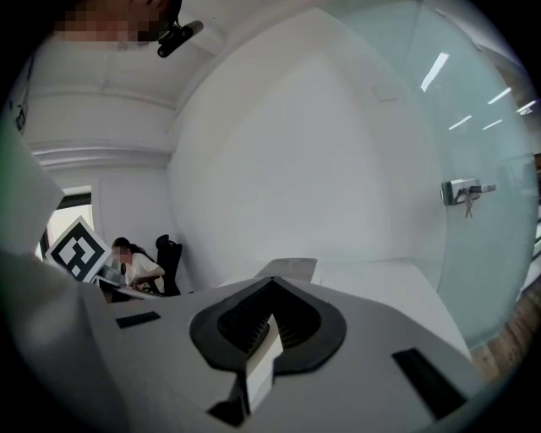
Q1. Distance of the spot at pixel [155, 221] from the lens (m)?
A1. 1.33m.

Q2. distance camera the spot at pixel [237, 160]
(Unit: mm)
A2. 721mm.

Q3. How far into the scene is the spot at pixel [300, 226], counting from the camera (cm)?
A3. 58cm.

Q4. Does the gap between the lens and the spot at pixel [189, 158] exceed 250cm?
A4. No.

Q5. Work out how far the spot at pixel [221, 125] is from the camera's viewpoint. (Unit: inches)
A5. 30in.

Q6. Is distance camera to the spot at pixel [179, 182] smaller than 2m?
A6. Yes.

